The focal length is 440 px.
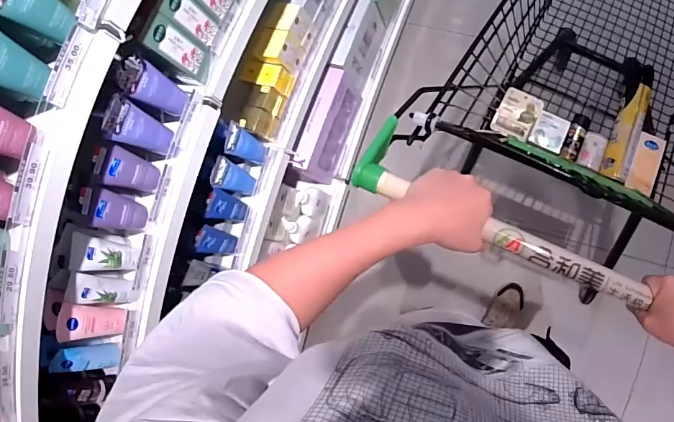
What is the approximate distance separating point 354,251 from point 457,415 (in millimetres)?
191

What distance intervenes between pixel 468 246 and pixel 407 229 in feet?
0.24

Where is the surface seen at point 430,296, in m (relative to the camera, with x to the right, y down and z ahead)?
(0.281, 0.266, 1.328)

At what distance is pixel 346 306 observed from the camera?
1470 mm

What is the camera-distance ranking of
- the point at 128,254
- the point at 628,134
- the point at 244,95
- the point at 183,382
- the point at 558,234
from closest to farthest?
the point at 183,382, the point at 128,254, the point at 628,134, the point at 244,95, the point at 558,234

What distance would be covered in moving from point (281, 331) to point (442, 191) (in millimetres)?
194

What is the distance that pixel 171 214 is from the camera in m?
0.76

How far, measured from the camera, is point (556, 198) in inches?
49.40

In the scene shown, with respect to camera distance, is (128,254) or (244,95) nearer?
(128,254)

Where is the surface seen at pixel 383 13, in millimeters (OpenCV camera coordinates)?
(126, -626, 1310)

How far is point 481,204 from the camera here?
0.41 metres

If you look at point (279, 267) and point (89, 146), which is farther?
point (89, 146)

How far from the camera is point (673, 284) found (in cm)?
34.8

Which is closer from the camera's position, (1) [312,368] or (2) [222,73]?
(1) [312,368]

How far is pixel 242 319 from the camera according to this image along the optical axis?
1.120 ft

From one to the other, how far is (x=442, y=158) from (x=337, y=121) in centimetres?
37.1

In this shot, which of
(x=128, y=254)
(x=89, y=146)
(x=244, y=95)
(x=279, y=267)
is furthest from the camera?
(x=244, y=95)

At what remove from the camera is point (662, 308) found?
34.8 centimetres

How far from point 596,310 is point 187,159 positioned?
4.052ft

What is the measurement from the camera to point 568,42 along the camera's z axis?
904mm

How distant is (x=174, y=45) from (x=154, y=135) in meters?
0.14

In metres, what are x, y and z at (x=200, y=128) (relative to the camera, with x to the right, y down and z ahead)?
(-0.250, -0.141, 0.758)

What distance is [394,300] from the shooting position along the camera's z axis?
4.542 feet
